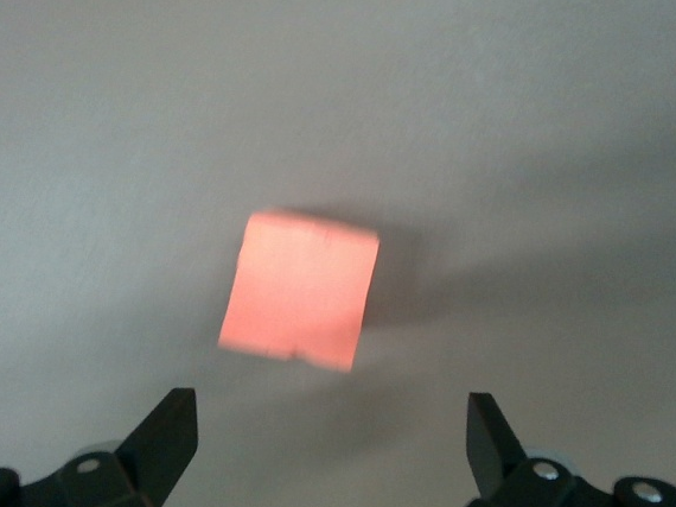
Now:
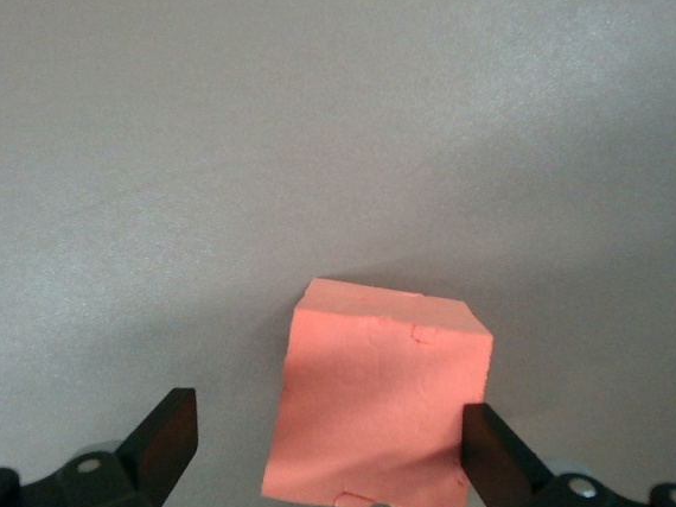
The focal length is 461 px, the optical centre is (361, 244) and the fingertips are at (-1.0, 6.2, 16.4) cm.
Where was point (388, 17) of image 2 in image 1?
[332, 18]
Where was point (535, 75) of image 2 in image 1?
[435, 71]
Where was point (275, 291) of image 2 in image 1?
[235, 217]
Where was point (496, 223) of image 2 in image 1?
[402, 176]
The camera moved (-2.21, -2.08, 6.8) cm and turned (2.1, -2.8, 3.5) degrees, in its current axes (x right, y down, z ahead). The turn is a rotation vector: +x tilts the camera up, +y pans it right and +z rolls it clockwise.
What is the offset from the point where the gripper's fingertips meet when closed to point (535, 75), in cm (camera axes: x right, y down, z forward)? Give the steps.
In image 1: (435, 71)
Lens distortion: small
With the camera's turn undone = (435, 71) rotated by (-2.1, 2.8, -3.5) degrees = (447, 84)
Disparity in x = 447 − 535 = -88 px
Pixels from centre = 447 − 361 = 86 px
Depth = (focal length × move right − pixels from centre × move ahead) / disparity = (461 × (-2.21) − 86 × 6.8) / (-88) = (-1018.81 − 584.8) / (-88) = -1603.61 / (-88) = 18.2 cm
Right of the camera = (x − centre x) × depth / focal length = (535 − 361) × 18.2 / 461 = 6.9 cm
Down from the camera = (y − centre y) × depth / focal length = (75 − 244) × 18.2 / 461 = -6.7 cm
From the fingertips = (right, down, depth) − fingertips = (6.9, -6.7, 18.2) − (-1.0, 6.2, 16.4) = (7.9, -12.9, 1.8) cm
If I closed now, would that point be between the fingertips? no
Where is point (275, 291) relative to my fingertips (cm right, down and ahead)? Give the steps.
In image 1: (235, 217)
Lens distortion: small
With the camera's turn undone = (235, 217) rotated by (-2.1, 2.8, -3.5) degrees = (258, 241)
Disparity in y = 241 − 291 = -50 px
Pixels from centre = 241 − 244 = -3 px
Depth = (focal length × move down − pixels from centre × move ahead) / disparity = (461 × (-2.08) − (-3) × 6.8) / (-50) = (-958.88 − (-20.4)) / (-50) = -938.48 / (-50) = 18.8 cm
Right of the camera = (x − centre x) × depth / focal length = (275 − 361) × 18.8 / 461 = -3.5 cm
Down from the camera = (y − centre y) × depth / focal length = (291 − 244) × 18.8 / 461 = 1.9 cm
From the fingertips = (right, down, depth) − fingertips = (-3.5, 1.9, 18.8) − (-1.0, 6.2, 16.4) = (-2.5, -4.3, 2.4) cm
If I closed now, would that point be between the fingertips? no
